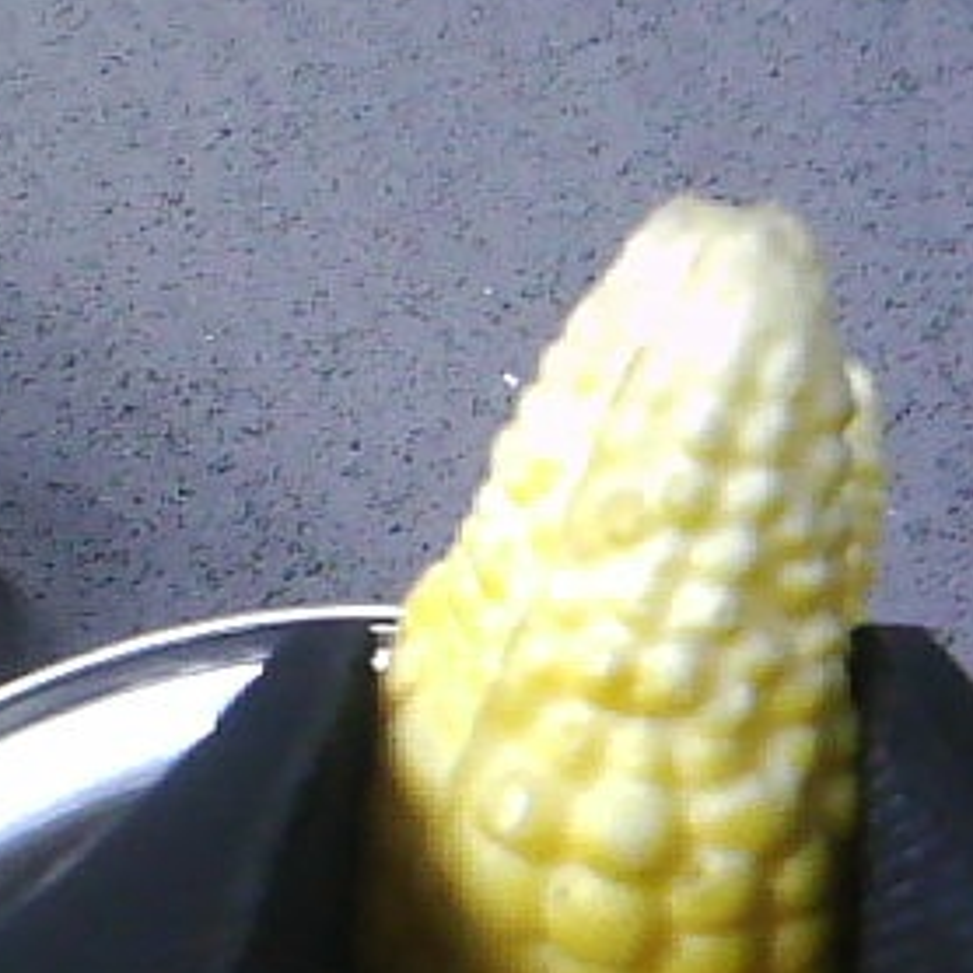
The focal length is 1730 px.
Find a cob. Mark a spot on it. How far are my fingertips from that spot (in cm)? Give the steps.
Where the fingertips would meet: pixel (617, 752), depth ~ 12.0 cm
Cob: pixel (621, 726), depth ~ 10.1 cm
Forward = object depth - fingertip depth = 10.1 - 12.0 = -1.9 cm
Right of the fingertips ~ 0.0 cm
Down from the fingertips ~ -0.6 cm
Distance = sqrt(forward**2 + right**2 + down**2) = sqrt((-1.9)**2 + 0.0**2 + (-0.6)**2) = 2.0 cm
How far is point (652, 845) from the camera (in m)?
0.100
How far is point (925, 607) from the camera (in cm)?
37.4
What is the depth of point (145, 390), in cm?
47.6
